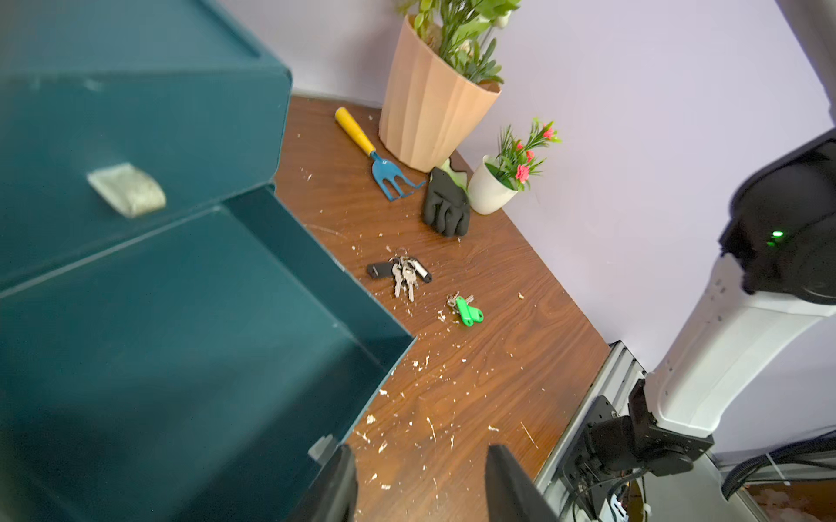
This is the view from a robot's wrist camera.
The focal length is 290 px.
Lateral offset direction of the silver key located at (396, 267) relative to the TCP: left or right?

Left.

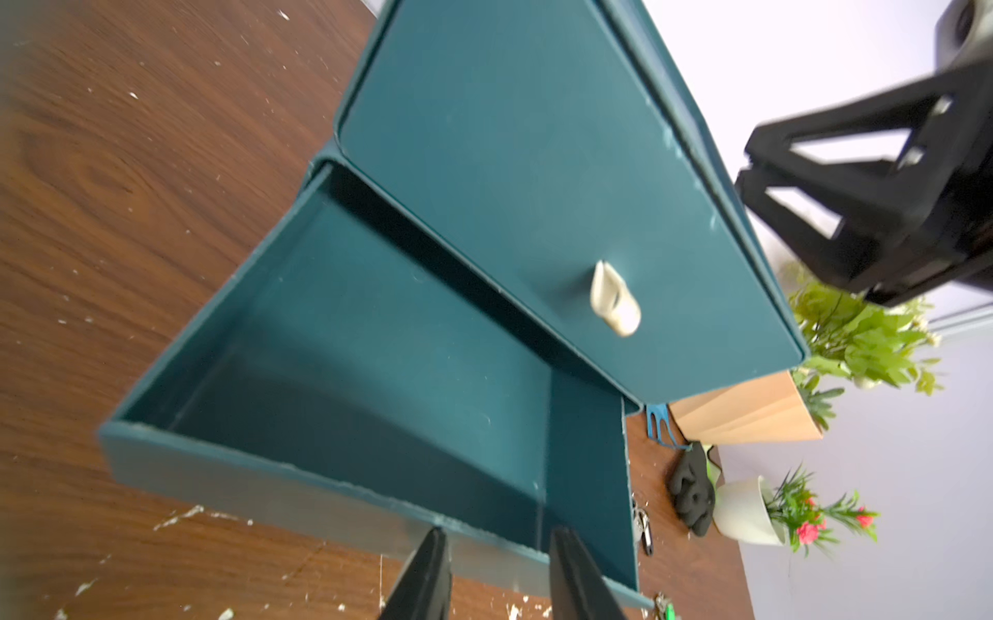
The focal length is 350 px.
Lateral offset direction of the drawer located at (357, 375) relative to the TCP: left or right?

Left.

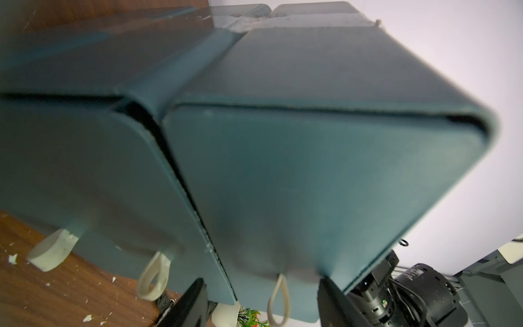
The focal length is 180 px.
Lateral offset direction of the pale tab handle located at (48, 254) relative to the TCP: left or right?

Left.

